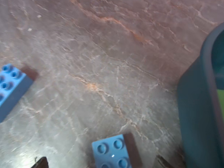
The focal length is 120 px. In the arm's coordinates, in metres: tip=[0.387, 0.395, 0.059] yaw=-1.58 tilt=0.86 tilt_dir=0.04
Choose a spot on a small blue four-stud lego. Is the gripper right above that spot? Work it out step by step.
Small blue four-stud lego: at (111, 156)
Where the gripper would land: (99, 161)
Gap right in the picture ≈ 0.012 m
Gap up in the picture ≈ 0.003 m
Picture right, in the arm's axes = (cos(yaw), sin(yaw)) = (cos(-1.58), sin(-1.58)) = (-0.009, -1.000)
Picture up, in the arm's axes = (-sin(yaw), cos(yaw)) = (1.000, -0.009)
Move = gap right · picture right + gap up · picture up = 0.012 · (-0.009, -1.000) + 0.003 · (1.000, -0.009) = (0.003, -0.012) m
New position = tip + move = (0.387, 0.395) + (0.003, -0.012) = (0.390, 0.383) m
Length of the move = √(0.003² + (-0.012)²) = 0.012 m
Lined up (within 0.02 m)? 0.012 < 0.02, so yes
